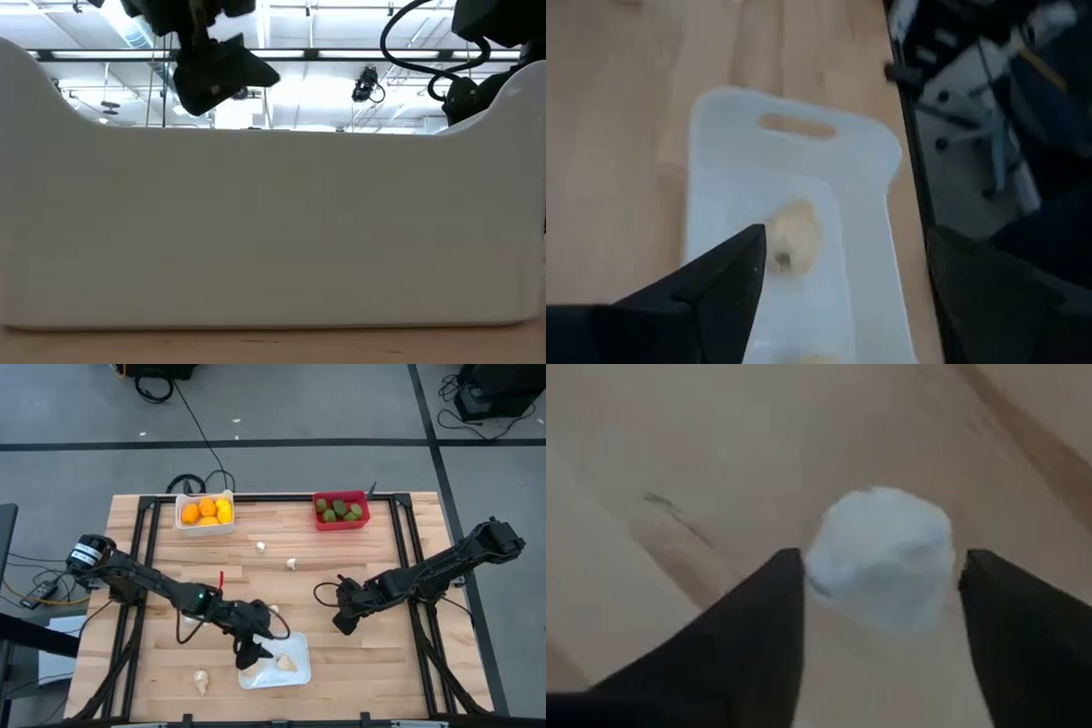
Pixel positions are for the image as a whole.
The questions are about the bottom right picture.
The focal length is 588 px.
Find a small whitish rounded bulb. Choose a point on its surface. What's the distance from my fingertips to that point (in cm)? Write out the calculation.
Where the fingertips would meet: pixel (892, 572), depth ≈ 10.9 cm
Small whitish rounded bulb: pixel (880, 557), depth ≈ 11.2 cm
Forward = object depth - fingertip depth = 11.2 - 10.9 = 0.3 cm
Right of the fingertips ≈ -0.2 cm
Down from the fingertips ≈ -0.2 cm
Distance = √(forward² + right² + down²) = √(0.3² + (-0.2)² + (-0.2)²) = 0.4 cm
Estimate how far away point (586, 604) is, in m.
0.160
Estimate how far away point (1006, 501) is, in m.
0.132
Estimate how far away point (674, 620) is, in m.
0.155
